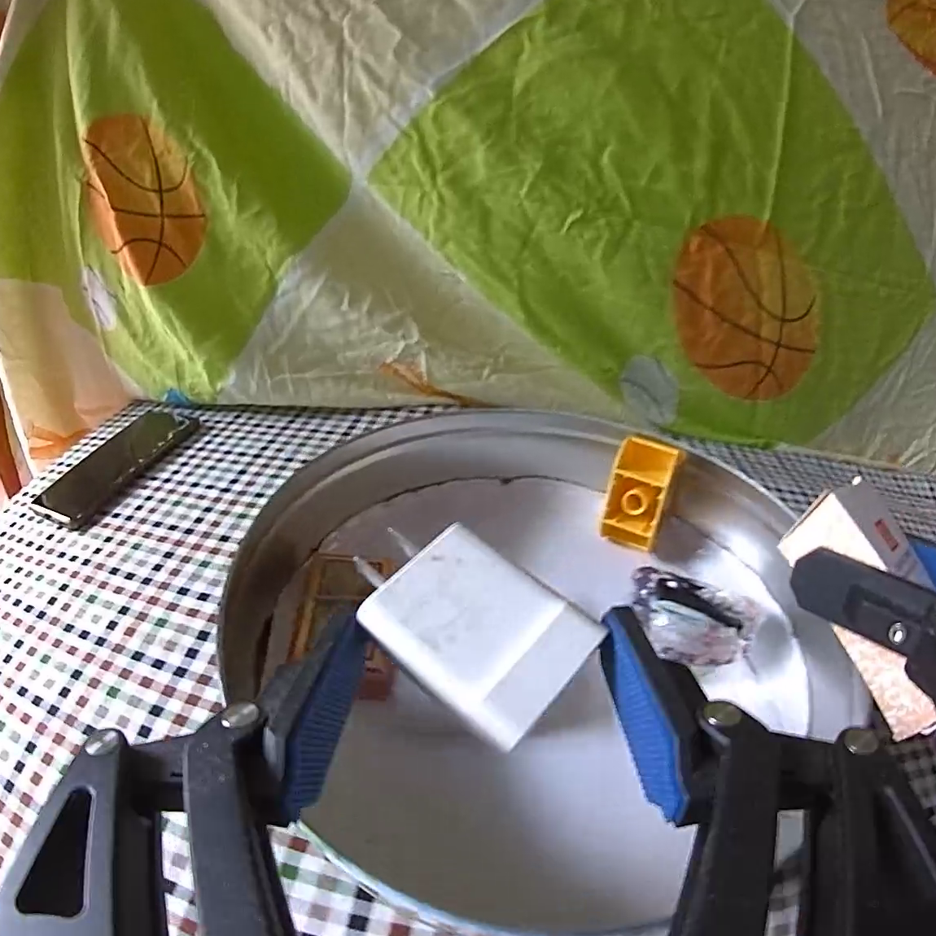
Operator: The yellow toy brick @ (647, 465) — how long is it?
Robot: 6.1 centimetres
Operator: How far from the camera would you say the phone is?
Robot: 27.1 centimetres
